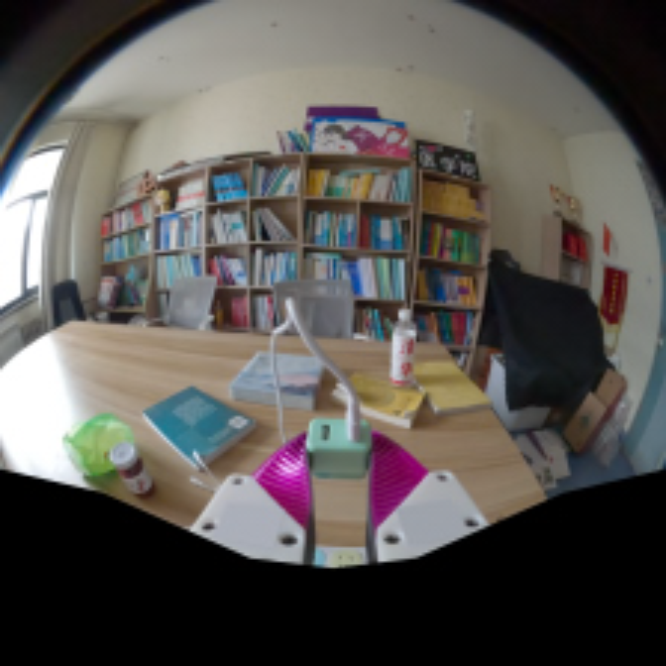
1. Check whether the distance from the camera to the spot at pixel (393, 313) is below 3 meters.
yes
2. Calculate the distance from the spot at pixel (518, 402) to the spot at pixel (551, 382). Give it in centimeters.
That's roughly 28.5 centimeters.
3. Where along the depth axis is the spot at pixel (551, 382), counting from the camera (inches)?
The spot at pixel (551, 382) sits about 47.4 inches away.
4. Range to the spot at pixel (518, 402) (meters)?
Maybe 1.294 meters.
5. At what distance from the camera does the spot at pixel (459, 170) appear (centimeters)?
I'd say 153.7 centimeters.
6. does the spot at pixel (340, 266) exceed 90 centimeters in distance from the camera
yes
